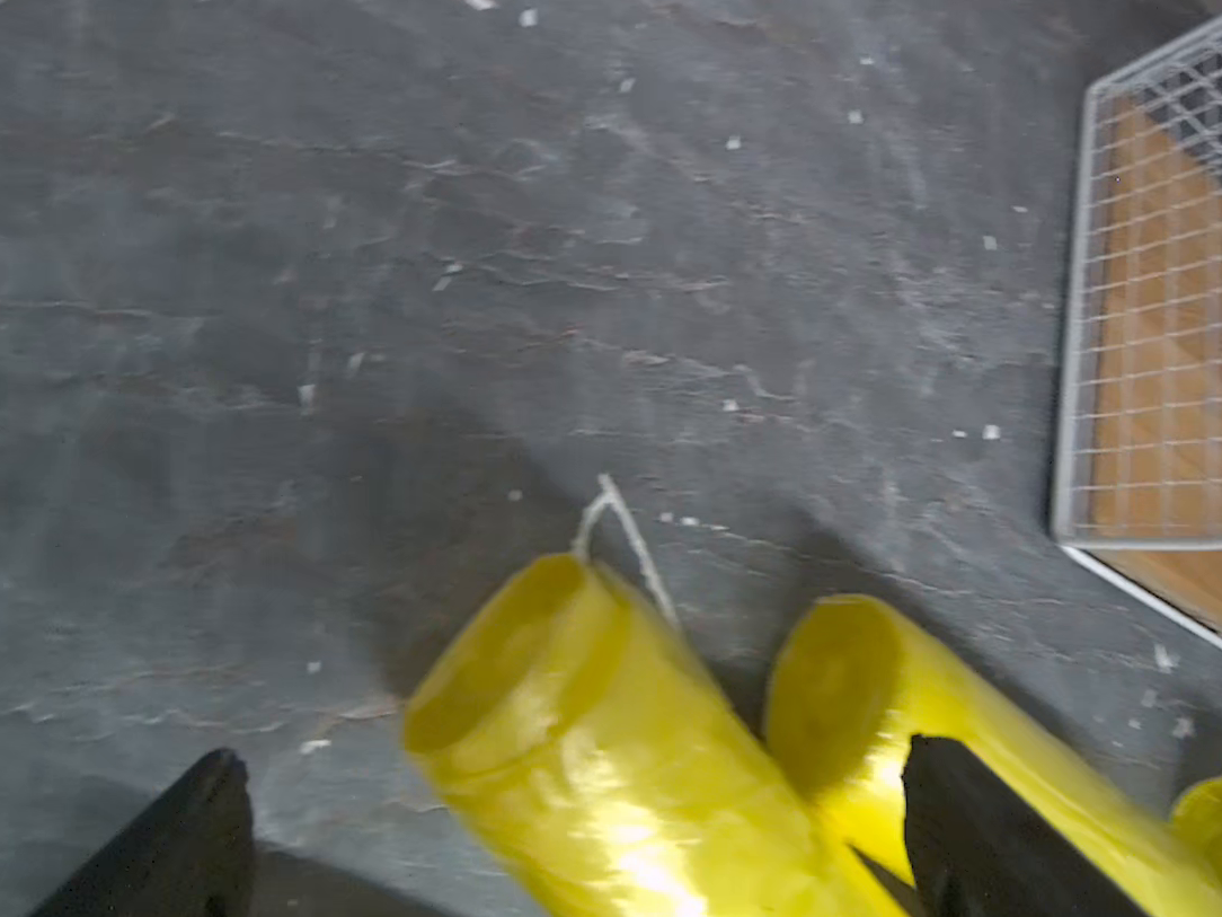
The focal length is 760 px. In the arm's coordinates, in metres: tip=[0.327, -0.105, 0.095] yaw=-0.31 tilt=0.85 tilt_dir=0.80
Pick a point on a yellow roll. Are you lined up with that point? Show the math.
Yellow roll: at (652, 834)
Going straight down, the gripper lands at: (478, 745)
Error right in the picture ≈ 0.030 m
Error up in the picture ≈ -0.016 m
Picture right, in the arm's axes = (cos(yaw), sin(yaw)) = (cos(-0.31), sin(-0.31)) = (0.952, -0.305)
Picture up, in the arm's axes = (-sin(yaw), cos(yaw)) = (0.305, 0.952)
Move = error right · picture right + error up · picture up = 0.030 · (0.952, -0.305) + (-0.016) · (0.305, 0.952) = (0.024, -0.024) m
Target = tip + move = (0.327, -0.105) + (0.024, -0.024) = (0.351, -0.129) m
Length of the move = √(0.024² + (-0.024)²) = 0.034 m
Lined up (within 0.02 m)? 0.034 ≥ 0.02, so no
